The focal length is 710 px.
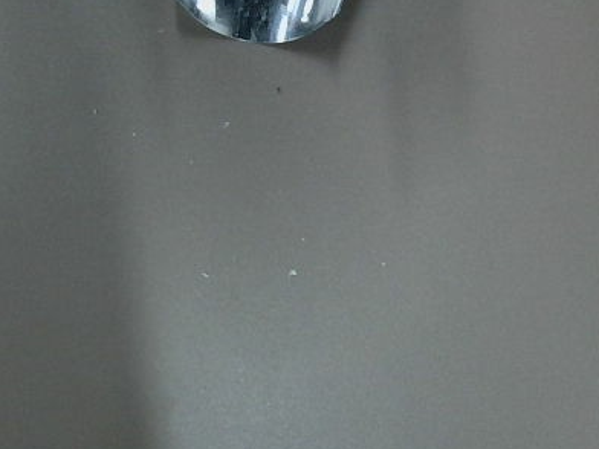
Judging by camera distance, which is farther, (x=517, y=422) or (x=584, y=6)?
(x=517, y=422)

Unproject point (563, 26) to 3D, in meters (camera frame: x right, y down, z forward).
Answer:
(0.115, -0.087, 0.306)

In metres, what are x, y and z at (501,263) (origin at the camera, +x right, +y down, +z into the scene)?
(0.090, 0.017, 0.317)

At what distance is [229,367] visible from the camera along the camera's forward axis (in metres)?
0.31

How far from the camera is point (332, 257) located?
311 millimetres

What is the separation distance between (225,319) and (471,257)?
11.2 cm

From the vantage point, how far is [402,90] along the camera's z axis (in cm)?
30.4

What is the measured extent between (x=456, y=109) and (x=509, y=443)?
153 millimetres

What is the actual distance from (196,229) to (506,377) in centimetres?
15.4

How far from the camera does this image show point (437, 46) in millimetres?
303

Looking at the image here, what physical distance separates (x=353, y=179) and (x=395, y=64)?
53mm

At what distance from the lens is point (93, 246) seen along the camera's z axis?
30.4 cm

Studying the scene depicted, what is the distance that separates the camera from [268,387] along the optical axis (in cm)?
31.6

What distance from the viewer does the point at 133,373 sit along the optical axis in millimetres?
312

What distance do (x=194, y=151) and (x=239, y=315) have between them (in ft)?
0.24

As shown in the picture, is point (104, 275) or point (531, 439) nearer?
point (104, 275)

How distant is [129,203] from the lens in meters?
0.30

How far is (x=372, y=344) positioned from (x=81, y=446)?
13.5 cm

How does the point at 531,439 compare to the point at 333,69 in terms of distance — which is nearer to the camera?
the point at 333,69

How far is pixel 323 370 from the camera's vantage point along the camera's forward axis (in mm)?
317

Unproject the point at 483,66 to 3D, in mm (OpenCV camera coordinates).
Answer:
(80, -69, 305)
